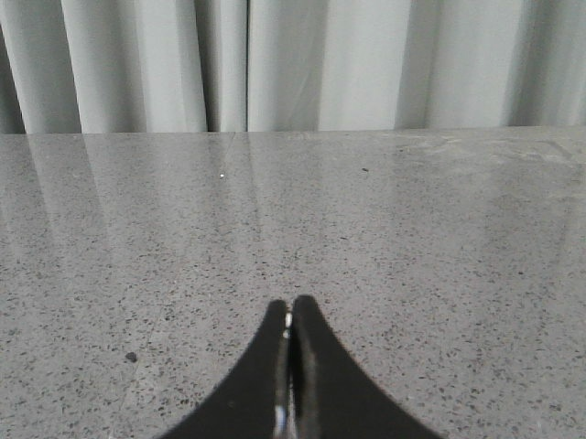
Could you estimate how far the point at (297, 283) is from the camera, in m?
0.300 m
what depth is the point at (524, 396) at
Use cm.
21.1 cm
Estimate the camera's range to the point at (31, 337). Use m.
0.252 m
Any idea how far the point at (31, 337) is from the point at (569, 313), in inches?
12.1 in
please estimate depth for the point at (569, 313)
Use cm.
26.8 cm
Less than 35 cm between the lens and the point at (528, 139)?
nope
